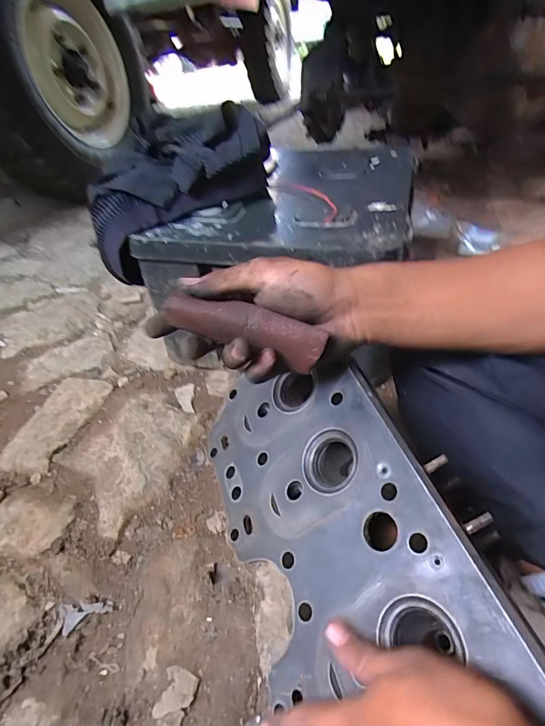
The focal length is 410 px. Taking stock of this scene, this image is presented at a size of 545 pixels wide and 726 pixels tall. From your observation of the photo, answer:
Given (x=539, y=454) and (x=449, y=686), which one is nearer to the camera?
(x=449, y=686)

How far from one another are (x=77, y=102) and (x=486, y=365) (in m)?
1.42

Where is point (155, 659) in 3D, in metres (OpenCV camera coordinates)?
(-0.102, 0.258, 0.357)

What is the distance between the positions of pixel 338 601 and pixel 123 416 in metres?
0.42

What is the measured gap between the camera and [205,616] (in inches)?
14.83

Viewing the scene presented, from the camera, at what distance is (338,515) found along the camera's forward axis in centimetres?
30.0

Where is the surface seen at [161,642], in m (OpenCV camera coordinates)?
(-0.099, 0.250, 0.366)

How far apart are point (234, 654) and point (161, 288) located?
44.1 cm

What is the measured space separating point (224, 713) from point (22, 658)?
0.632 feet

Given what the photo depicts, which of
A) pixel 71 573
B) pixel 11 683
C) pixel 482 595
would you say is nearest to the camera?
pixel 482 595

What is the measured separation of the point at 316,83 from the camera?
0.99 metres

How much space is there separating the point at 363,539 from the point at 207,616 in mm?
190

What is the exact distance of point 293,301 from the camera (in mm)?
290

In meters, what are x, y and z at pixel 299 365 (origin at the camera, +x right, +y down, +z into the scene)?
(0.021, 0.002, 0.315)

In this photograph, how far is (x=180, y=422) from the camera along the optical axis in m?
0.58

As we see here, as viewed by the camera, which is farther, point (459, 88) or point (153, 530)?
point (459, 88)

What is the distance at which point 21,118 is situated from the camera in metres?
1.05

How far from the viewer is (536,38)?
78.8cm

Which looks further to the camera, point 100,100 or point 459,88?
point 100,100

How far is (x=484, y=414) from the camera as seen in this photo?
339 mm

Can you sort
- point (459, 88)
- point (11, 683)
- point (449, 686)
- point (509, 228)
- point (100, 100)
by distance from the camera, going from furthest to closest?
point (100, 100), point (509, 228), point (459, 88), point (11, 683), point (449, 686)

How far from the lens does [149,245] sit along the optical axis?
528 millimetres

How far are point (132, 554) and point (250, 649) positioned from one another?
0.539ft
